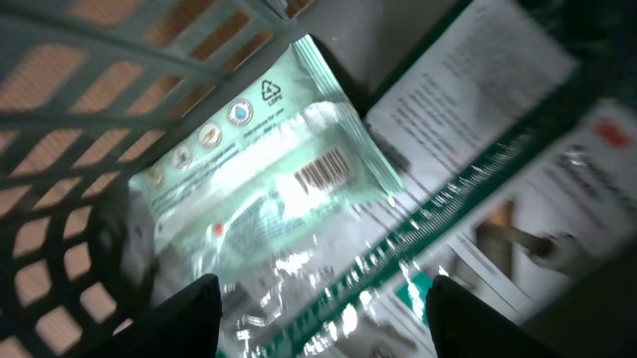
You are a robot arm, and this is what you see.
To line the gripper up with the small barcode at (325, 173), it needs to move 0.003 meters to the right.
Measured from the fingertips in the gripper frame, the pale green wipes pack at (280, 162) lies 0.019 meters to the left, 0.010 meters up and 0.074 meters forward.
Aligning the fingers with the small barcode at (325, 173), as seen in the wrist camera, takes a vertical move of 0.007 meters up.
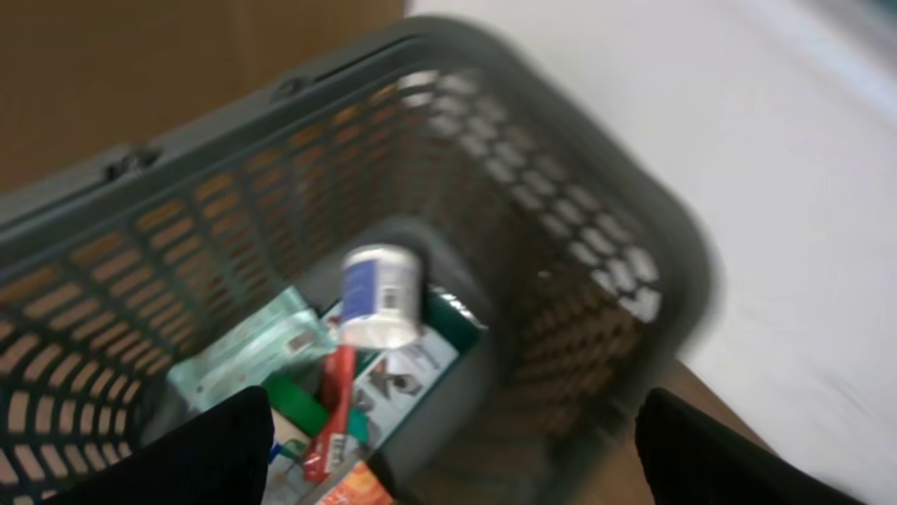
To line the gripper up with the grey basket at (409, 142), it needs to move 0.040 meters to the left.
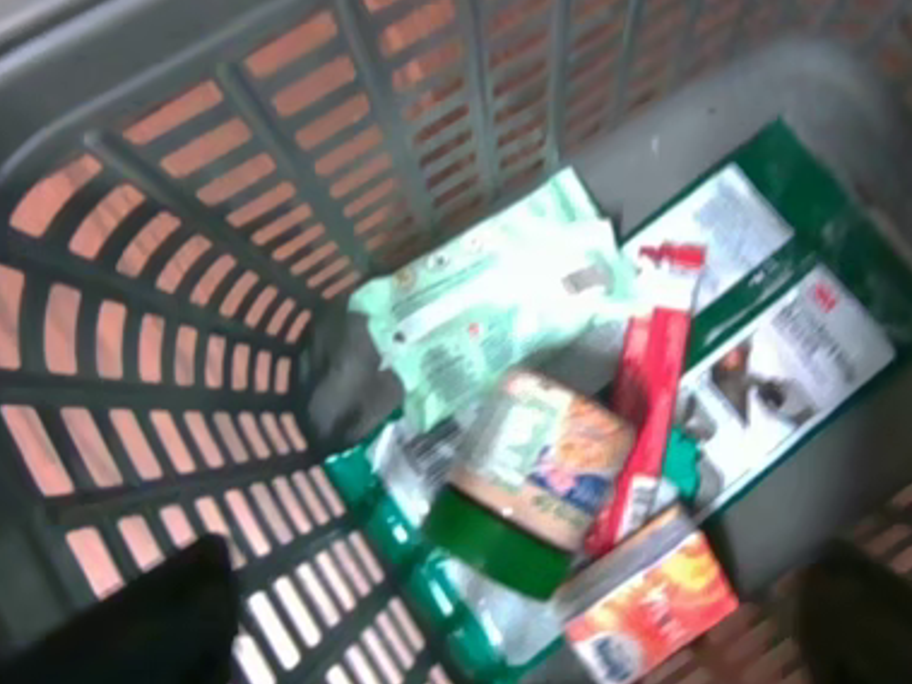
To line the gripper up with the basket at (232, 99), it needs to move 0.075 meters to the left.
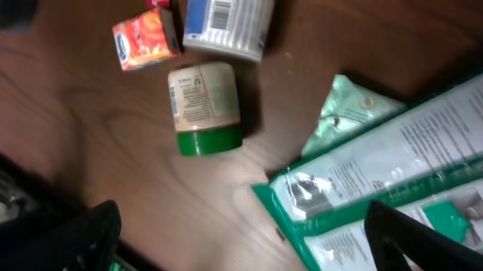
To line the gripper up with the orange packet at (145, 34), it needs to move 0.105 meters to the left.
